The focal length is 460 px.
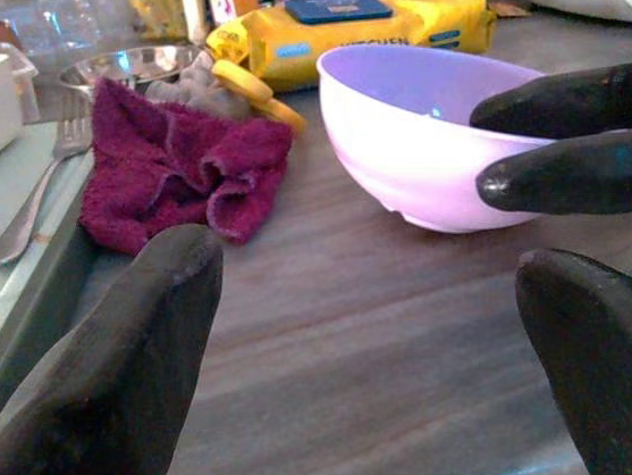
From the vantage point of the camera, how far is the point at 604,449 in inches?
2.74

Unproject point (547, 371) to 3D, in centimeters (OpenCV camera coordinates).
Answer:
(4.6, 2.7, 9.0)

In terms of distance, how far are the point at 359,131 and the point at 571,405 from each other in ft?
0.400

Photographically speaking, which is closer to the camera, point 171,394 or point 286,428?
point 171,394

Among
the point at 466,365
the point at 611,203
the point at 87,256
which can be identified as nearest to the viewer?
the point at 611,203

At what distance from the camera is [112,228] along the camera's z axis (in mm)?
213

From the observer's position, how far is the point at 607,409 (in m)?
0.068

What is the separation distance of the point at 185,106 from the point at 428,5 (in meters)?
0.237

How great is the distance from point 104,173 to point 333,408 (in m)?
0.165

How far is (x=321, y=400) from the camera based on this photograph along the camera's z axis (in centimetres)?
15.0

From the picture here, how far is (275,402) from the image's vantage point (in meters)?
0.151

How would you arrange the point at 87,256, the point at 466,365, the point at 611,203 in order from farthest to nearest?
the point at 87,256 > the point at 466,365 > the point at 611,203

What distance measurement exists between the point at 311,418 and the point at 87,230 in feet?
0.457

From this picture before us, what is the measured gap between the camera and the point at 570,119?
16.5 cm

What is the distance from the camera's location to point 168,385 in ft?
0.239

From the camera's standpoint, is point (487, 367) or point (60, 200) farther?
point (60, 200)

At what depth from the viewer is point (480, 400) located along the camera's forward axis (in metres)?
0.144

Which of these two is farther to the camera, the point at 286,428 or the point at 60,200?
the point at 60,200

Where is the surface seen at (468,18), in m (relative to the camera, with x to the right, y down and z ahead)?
(0.131, -0.188, 0.384)

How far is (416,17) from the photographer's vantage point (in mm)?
389

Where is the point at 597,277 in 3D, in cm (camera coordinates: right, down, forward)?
(4.8, 0.7, 7.6)

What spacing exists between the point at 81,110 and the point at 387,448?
0.326m

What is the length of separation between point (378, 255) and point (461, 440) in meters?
0.091
